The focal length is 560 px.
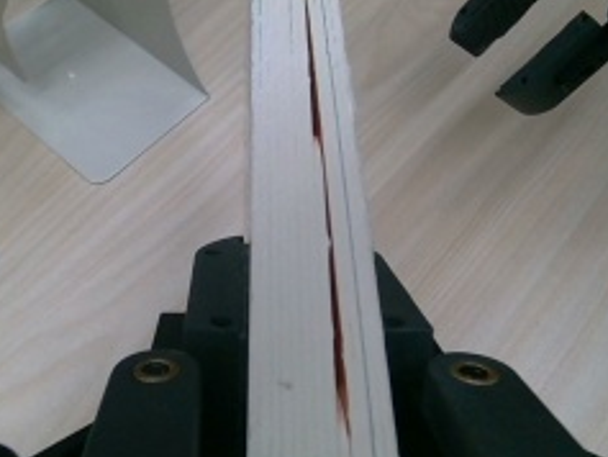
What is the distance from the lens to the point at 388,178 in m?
0.305

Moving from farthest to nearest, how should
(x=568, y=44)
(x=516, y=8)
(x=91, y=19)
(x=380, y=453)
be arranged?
1. (x=91, y=19)
2. (x=516, y=8)
3. (x=568, y=44)
4. (x=380, y=453)

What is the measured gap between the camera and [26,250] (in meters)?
0.264

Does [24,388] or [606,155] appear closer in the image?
[24,388]

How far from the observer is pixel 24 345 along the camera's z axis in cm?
24.1

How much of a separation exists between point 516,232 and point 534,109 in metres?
0.080

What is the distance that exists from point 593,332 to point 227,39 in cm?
25.4

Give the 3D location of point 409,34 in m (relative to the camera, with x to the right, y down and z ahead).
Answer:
(0.062, -0.118, 0.357)

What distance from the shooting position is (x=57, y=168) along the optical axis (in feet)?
0.946

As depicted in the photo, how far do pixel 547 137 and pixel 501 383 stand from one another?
0.932ft

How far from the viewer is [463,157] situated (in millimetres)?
316

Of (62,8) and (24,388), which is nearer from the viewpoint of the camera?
(24,388)

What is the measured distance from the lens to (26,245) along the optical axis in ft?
0.871

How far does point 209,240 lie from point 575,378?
182 mm

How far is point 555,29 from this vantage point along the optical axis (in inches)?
14.54

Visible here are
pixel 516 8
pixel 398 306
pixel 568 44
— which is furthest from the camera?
pixel 516 8

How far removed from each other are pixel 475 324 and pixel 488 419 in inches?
8.39

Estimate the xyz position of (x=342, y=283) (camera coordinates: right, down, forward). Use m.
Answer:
(0.005, 0.008, 0.082)

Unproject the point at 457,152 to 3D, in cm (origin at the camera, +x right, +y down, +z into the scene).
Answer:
(8.2, -4.0, 31.7)

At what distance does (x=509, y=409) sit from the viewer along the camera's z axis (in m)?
0.069

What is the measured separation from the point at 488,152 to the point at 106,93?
21.7 cm

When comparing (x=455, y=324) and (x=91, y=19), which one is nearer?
(x=455, y=324)

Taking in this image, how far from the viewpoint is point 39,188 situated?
0.924ft
